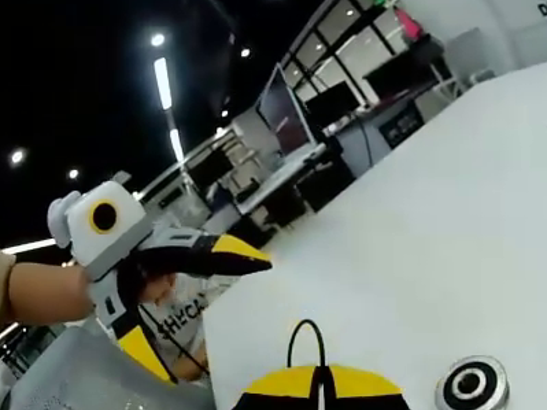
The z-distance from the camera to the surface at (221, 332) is 412 mm.
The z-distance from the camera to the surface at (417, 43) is 1879 mm.
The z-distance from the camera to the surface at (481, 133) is 411 mm.
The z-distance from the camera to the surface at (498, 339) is 129 mm.
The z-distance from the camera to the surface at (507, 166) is 275 mm.
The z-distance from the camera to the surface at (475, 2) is 1246 mm.
